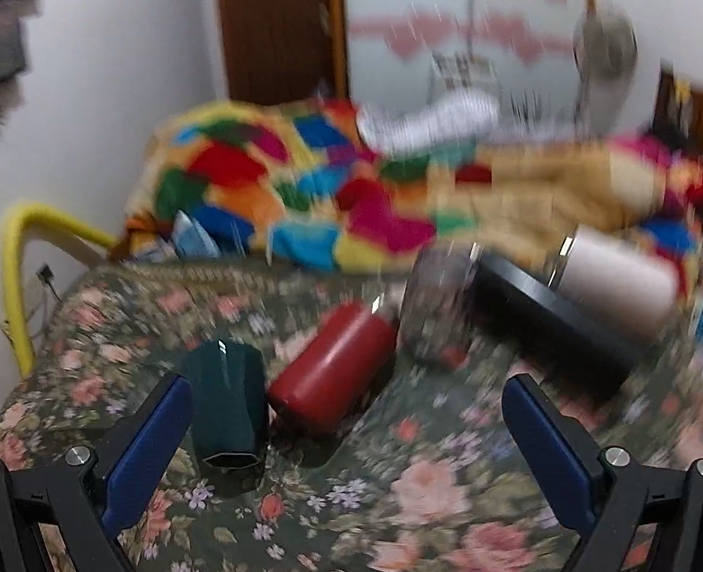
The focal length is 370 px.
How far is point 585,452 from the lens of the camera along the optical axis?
0.223 ft

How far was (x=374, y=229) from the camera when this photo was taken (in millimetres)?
604

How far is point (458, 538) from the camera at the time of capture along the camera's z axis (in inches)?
8.30

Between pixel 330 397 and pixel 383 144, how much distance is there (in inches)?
32.10

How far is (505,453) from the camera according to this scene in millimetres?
256

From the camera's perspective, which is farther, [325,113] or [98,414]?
[325,113]

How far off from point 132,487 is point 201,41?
2.846m

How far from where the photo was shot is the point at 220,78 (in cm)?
237.8

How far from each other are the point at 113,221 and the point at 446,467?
5.503 feet

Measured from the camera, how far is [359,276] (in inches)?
21.79

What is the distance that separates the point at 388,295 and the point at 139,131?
5.861 feet

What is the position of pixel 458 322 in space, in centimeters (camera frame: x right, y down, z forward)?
(9.4, 3.3, 31.6)

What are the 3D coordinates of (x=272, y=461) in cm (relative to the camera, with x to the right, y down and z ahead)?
(-6.2, 14.0, 26.8)

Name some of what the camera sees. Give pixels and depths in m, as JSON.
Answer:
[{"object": "dark green cup", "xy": [225, 415], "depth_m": 0.239}, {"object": "floral cloth", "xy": [408, 517], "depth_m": 0.227}]

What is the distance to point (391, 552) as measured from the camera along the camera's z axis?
0.684 feet

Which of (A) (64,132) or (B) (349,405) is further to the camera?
(A) (64,132)

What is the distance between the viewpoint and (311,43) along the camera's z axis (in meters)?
2.196

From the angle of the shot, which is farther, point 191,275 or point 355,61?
point 355,61
